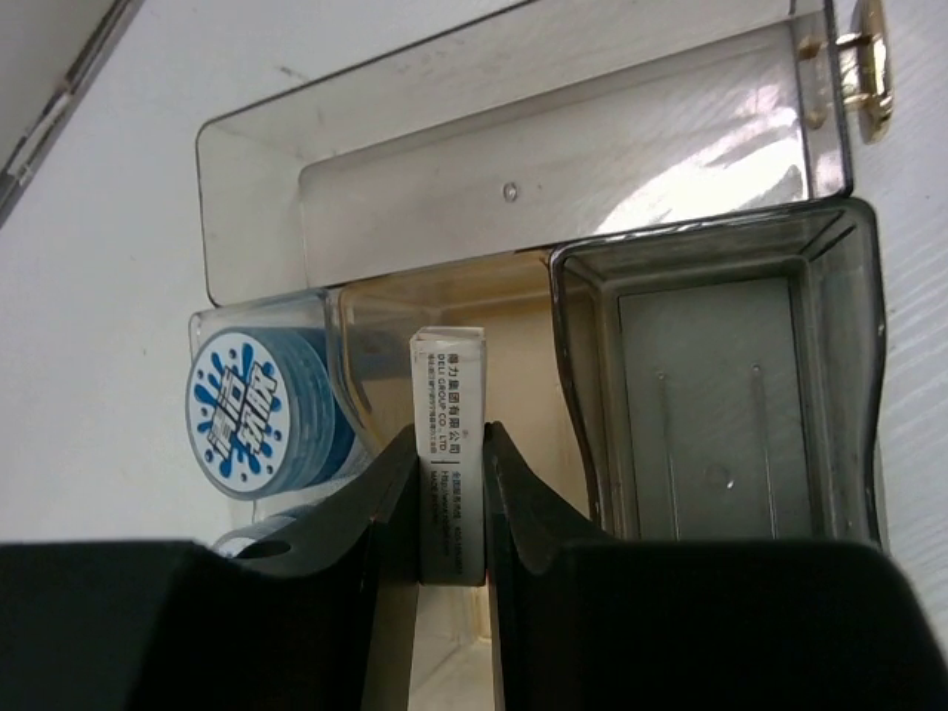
**Question:** Say whether the small white block is less than 20 millimeters from the pincer tips. Reply YES or NO.
**Answer:** NO

**Question:** how far sideways is the blue round tub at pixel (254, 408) from the tool tip
(in millimetres) Tell me briefly.
**Answer:** My estimate is 74 millimeters left.

